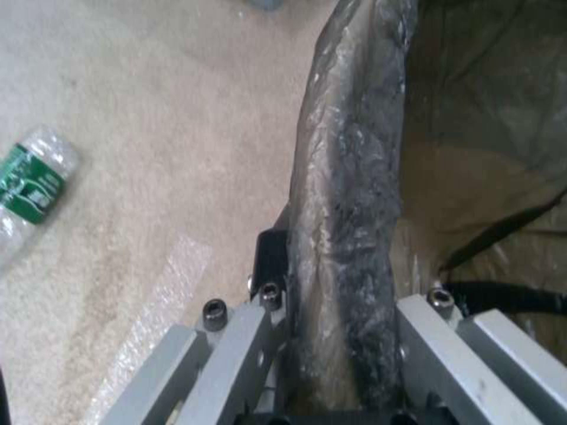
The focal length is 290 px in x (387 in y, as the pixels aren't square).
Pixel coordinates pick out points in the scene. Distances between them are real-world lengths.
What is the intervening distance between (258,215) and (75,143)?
0.291 m

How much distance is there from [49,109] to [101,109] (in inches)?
3.25

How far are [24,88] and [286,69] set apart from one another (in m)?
0.424

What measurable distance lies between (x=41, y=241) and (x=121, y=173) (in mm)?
118

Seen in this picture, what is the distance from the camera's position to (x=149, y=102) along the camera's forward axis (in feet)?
1.492

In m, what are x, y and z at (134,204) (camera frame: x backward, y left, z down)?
(-0.398, 0.205, -0.011)

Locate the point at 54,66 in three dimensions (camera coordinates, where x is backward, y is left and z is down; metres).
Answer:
(-0.474, 0.379, -0.184)

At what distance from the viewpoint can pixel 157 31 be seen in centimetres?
50.3

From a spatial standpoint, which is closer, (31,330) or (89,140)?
(31,330)

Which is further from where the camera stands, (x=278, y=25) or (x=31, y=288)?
(x=278, y=25)

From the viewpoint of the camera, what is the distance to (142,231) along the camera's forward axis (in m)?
0.385

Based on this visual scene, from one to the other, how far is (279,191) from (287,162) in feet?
0.123

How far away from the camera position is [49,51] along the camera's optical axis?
485mm

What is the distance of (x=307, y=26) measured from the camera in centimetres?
50.9

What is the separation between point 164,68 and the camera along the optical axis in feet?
1.567

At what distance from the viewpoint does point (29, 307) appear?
1.154 feet

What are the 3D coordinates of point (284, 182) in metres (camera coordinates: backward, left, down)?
(-0.413, -0.002, -0.035)

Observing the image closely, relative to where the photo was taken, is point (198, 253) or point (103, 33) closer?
point (198, 253)

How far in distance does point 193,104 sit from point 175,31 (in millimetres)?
130

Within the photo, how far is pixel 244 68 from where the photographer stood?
0.478 m

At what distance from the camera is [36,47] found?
0.487m
